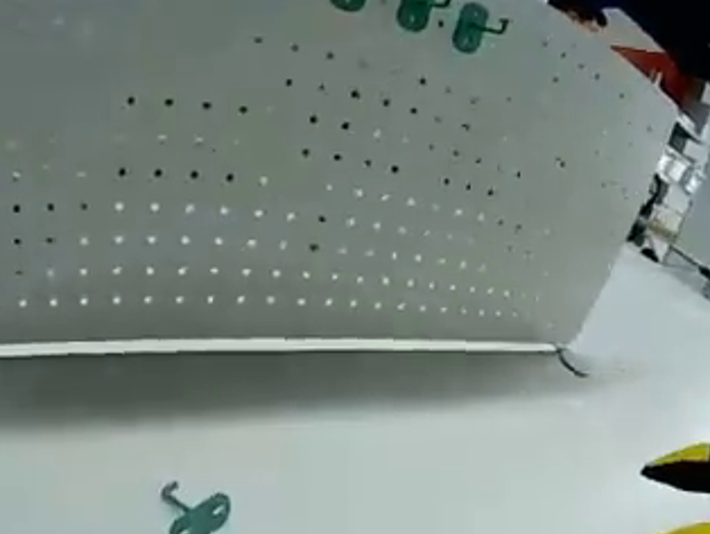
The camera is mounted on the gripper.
From point x=28, y=532, how far is the small green metal hook seen at x=197, y=517 (mm)?
About 106 millimetres.
I need to know if the small green metal hook seen at x=197, y=517 is closer than 140 millimetres to the camera. Return a boolean.
False
Which object, point x=28, y=532 or point x=661, y=57, has more distance to the camera?
Point x=661, y=57.
What's the z-distance of point x=100, y=283 from the camera (mm)?
About 331 millimetres.
Point x=613, y=446 is further than point x=53, y=394 by how much (mm)?
About 132 millimetres.
What's nearer the camera in this picture, point x=331, y=96 or point x=414, y=184?
Point x=331, y=96.
